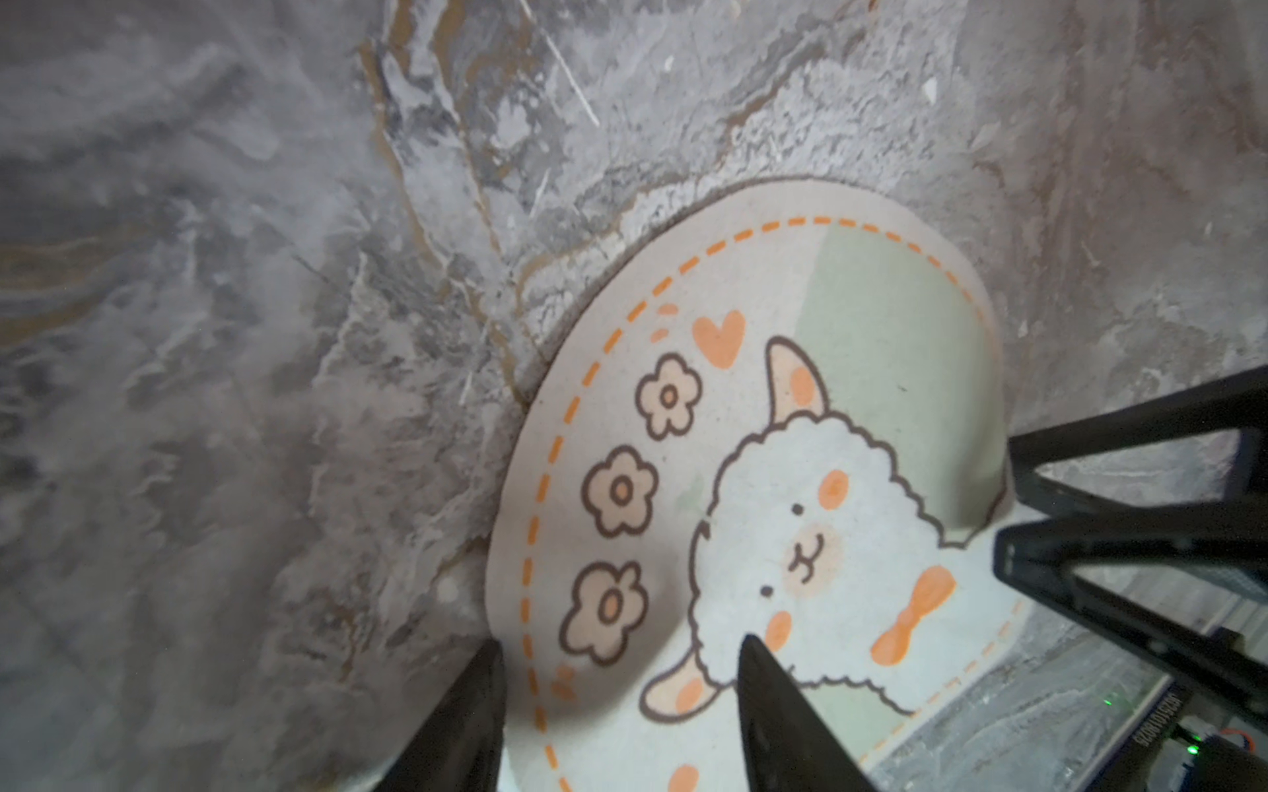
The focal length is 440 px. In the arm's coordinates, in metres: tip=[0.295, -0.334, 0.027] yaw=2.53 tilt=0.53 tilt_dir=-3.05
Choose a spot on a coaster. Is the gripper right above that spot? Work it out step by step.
Coaster: pixel (759, 474)
Spot straight below the gripper: (606, 627)
Error right in the image ≈ 0.041 m
Error up in the image ≈ 0.030 m
Image right, in the arm's axes = (cos(yaw), sin(yaw)) = (cos(2.53), sin(2.53)) = (-0.819, 0.574)
Image up, in the arm's axes = (-sin(yaw), cos(yaw)) = (-0.574, -0.819)
Move = error right × image right + error up × image up = 0.041 × (-0.819, 0.574) + 0.030 × (-0.574, -0.819) = (-0.051, -0.001) m
New position = tip + move = (0.295, -0.334) + (-0.051, -0.001) = (0.244, -0.335) m
Distance to move = √((-0.051)² + (-0.001)²) = 0.051 m
Lined up (within 0.02 m)? 0.051 ≥ 0.02, so no
